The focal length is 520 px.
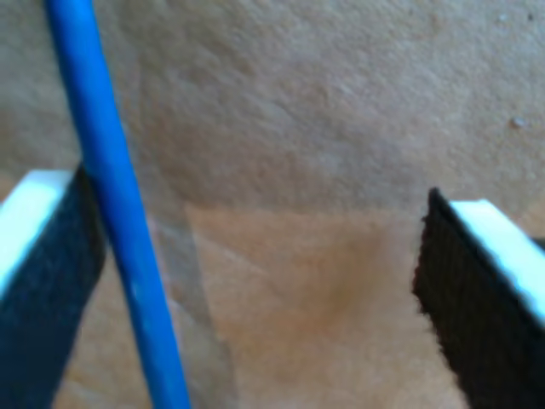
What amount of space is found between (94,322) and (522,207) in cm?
8.5

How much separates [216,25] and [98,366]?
0.071 metres

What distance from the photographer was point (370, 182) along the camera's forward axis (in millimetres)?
95

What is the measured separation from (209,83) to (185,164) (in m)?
0.015

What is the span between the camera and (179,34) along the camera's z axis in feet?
0.274

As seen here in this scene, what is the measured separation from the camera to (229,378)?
110mm

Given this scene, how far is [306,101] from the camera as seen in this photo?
89mm

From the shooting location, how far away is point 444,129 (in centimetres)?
9.2

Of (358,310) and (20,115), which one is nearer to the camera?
(20,115)

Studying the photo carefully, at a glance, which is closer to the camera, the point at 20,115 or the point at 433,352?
the point at 20,115

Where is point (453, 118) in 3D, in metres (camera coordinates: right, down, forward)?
(0.031, -0.015, 0.092)

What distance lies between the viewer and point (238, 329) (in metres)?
0.105

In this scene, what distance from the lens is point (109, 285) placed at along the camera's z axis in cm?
9.9

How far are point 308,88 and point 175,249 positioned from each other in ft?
0.127

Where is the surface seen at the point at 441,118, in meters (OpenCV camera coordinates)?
(0.029, -0.015, 0.092)

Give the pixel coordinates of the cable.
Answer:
(111, 214)

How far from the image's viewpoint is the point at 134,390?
10.9 centimetres
